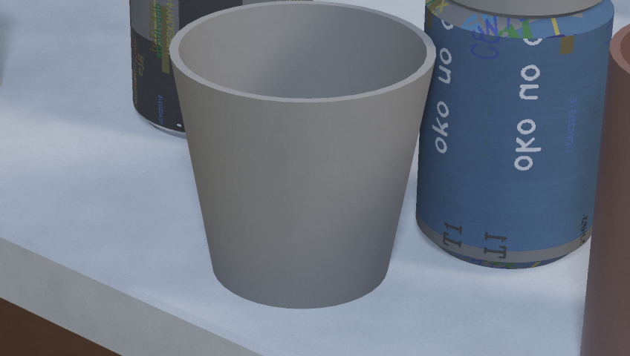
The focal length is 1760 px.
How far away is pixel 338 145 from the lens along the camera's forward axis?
552 mm

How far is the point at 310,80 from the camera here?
0.624 m

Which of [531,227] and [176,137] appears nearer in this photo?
[531,227]

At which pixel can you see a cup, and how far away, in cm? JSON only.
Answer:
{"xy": [301, 160], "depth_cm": 55.3}

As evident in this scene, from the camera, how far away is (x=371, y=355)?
0.563 metres

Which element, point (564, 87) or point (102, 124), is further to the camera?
point (102, 124)

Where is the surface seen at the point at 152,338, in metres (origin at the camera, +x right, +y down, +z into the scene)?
(-0.055, 0.055, 0.599)

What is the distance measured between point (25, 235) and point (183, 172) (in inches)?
2.95

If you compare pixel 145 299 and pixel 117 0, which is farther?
pixel 117 0

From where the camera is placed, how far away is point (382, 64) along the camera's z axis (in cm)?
61.0

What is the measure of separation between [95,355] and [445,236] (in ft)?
3.793

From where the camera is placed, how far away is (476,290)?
60.1 cm

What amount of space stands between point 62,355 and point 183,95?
119.5 cm

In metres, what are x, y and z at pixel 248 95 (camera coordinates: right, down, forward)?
(-0.021, -0.026, 0.544)

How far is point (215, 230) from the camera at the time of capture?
1.927ft

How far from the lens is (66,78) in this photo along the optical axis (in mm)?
759

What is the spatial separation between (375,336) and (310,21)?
117 mm

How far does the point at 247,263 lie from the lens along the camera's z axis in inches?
22.96
